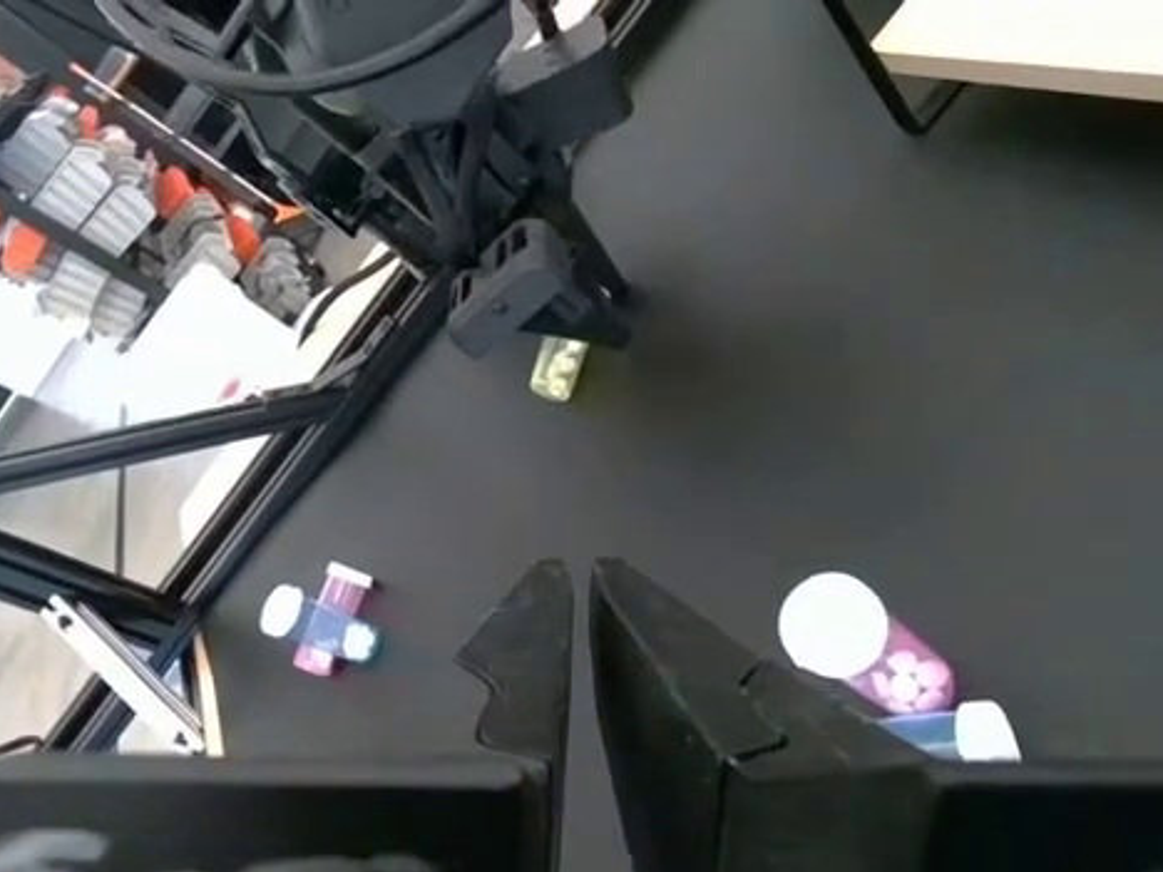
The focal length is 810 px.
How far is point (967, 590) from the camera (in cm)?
24.1
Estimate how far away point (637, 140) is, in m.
0.490
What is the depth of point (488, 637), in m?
0.079
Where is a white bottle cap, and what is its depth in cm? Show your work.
Pixel: (831, 612)
Opposite edges: (785, 605), (884, 645)
Size in the image = sqrt((884 - 785)**2 + (645 - 605)**2) = 107 px
Physical size ~ 2.6 cm
Depth = focal length * physical size / size in the image = 810 * 2.6 / 107 = 19.7 cm
